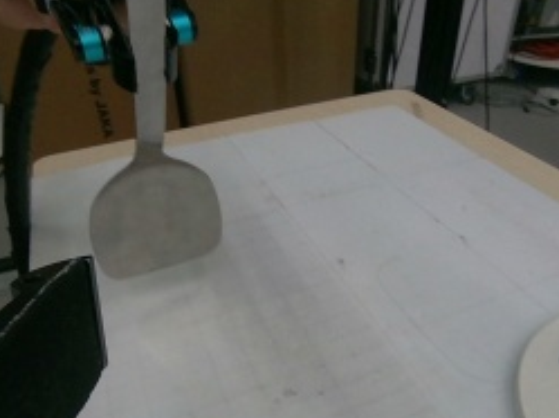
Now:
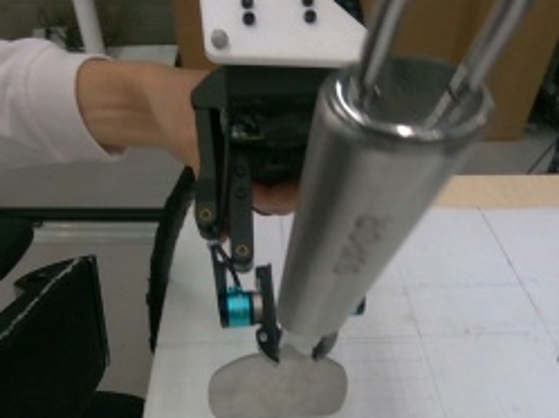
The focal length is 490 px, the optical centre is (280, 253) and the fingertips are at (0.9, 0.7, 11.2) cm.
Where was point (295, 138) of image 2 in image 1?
out of view
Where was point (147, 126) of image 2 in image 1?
out of view
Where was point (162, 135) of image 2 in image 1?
out of view
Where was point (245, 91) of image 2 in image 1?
out of view
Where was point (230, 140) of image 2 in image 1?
out of view
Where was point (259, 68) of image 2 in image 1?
out of view
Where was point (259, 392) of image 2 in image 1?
[141, 234]
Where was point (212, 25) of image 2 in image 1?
out of view
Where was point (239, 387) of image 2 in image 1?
[120, 231]
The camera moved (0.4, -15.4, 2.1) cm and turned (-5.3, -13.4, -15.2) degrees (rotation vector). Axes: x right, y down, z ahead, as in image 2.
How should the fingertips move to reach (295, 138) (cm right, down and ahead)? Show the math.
Match in image 1: out of view, so can't triangulate
Estimated depth ≈ 21.2 cm
Right of the camera = (x - centre x) * depth / focal length = (295 - 280) * 21.2 / 490 = 0.6 cm
Down from the camera = (y - centre y) * depth / focal length = (138 - 253) * 21.2 / 490 = -5.0 cm
From the fingertips = (right, down, depth) - fingertips = (0.6, -5.0, 21.2) - (0.9, 0.7, 11.2) = (-0.3, -5.7, 10.0) cm
Between the fingers? no
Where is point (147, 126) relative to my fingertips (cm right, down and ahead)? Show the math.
Match in image 1: out of view, so can't triangulate
Estimated depth ≈ 31.9 cm
Right of the camera = (x - centre x) * depth / focal length = (147 - 280) * 31.9 / 490 = -8.7 cm
Down from the camera = (y - centre y) * depth / focal length = (126 - 253) * 31.9 / 490 = -8.3 cm
From the fingertips = (right, down, depth) - fingertips = (-8.7, -8.3, 31.9) - (0.9, 0.7, 11.2) = (-9.6, -9.0, 20.7) cm
Between the fingers? no
